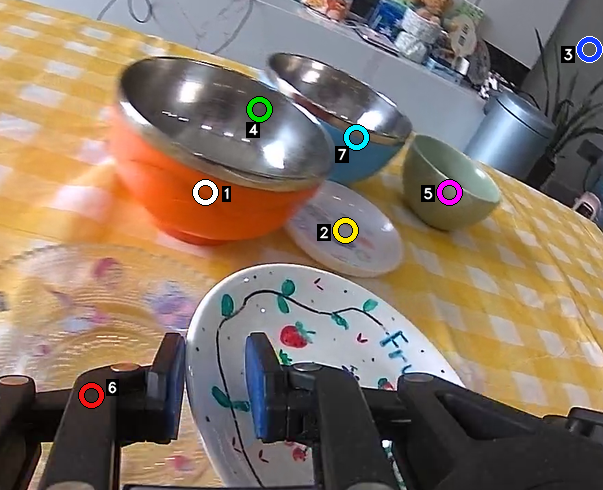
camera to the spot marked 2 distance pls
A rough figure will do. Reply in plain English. That's 342 mm.
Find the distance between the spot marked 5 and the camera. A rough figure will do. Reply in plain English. The camera is 378 mm from the spot marked 5.
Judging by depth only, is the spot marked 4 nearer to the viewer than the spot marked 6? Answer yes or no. no
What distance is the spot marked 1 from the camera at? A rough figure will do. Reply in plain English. I'd say 217 mm.
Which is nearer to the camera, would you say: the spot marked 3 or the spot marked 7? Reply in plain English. Should be the spot marked 7.
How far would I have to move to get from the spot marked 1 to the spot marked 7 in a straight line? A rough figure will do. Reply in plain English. They're about 141 mm apart.
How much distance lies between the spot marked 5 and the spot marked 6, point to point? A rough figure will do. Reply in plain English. 336 mm
